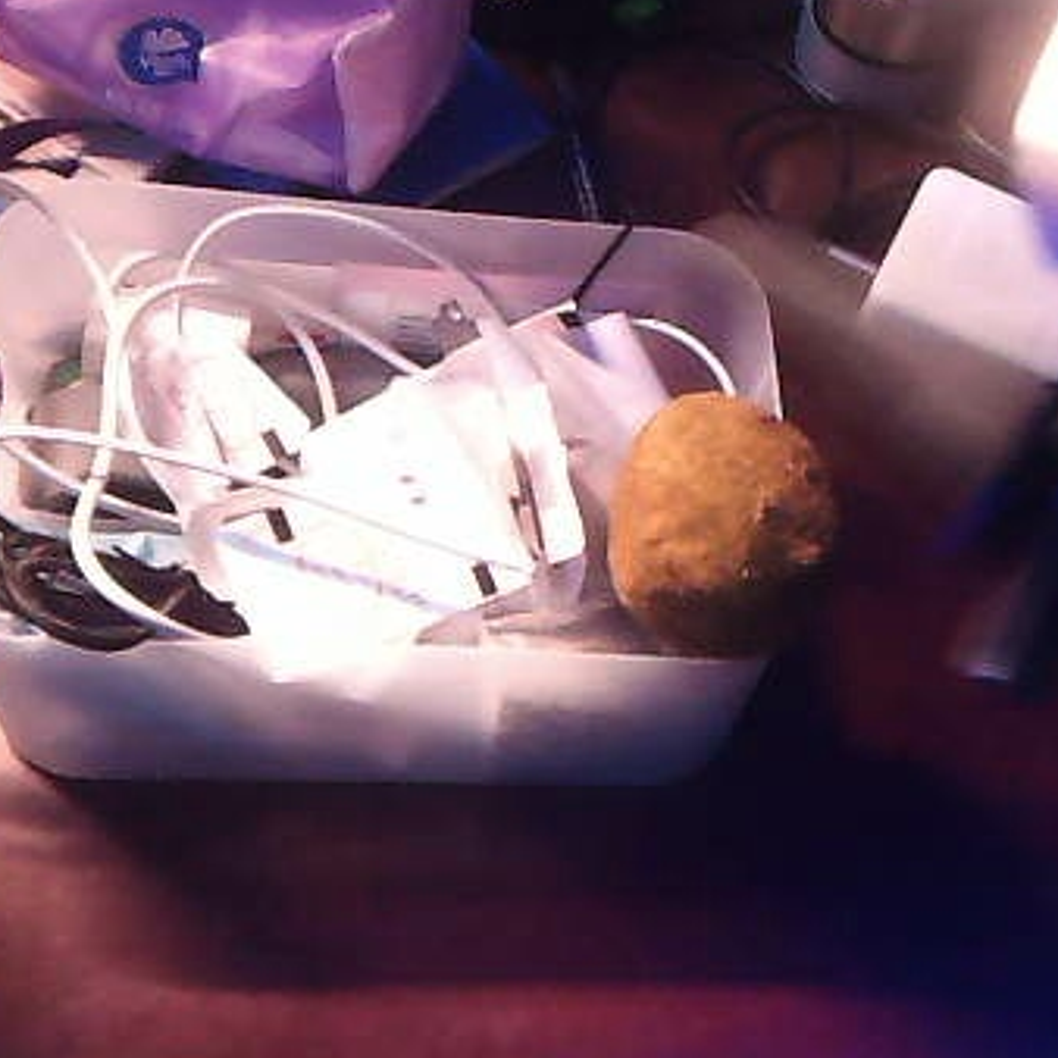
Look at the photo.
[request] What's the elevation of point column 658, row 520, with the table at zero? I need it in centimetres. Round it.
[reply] 11
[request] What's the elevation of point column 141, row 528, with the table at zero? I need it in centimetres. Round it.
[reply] 7
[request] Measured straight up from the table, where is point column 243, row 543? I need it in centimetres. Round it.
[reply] 7
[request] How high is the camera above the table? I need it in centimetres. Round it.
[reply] 40
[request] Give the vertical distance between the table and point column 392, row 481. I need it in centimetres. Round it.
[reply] 8
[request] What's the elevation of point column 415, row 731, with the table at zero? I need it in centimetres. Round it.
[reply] 3
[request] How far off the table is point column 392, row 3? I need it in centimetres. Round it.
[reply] 9
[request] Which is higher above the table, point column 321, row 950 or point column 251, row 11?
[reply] point column 251, row 11
